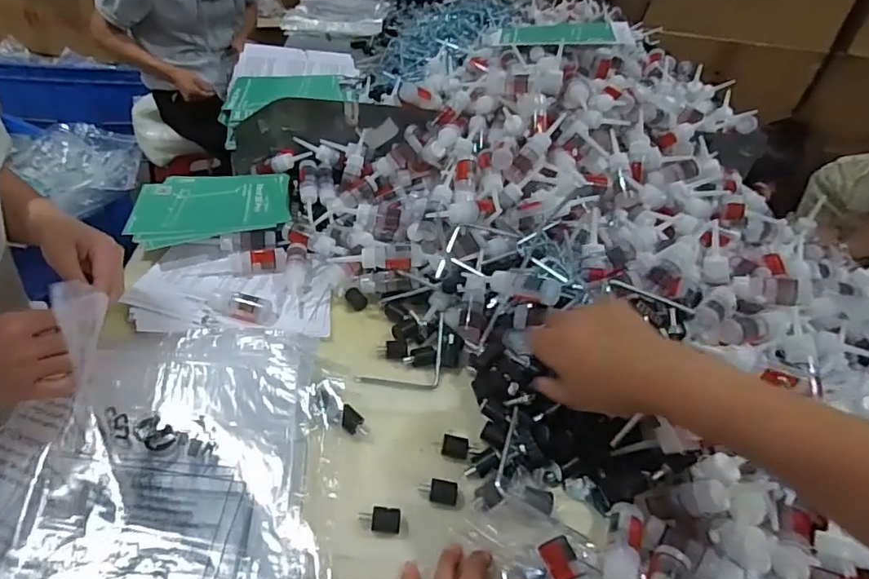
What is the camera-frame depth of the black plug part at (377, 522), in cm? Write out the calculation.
Opposite edges: (358, 518), (401, 522)
Real span across the line of sight ~ 3.6 cm
Span in pixels = sqrt((401 - 358)**2 + (522 - 518)**2) = 43 px
Focal length ~ 540 px
Depth = focal length * real span / span in pixels = 540 * 3.6 / 43 = 45.2 cm
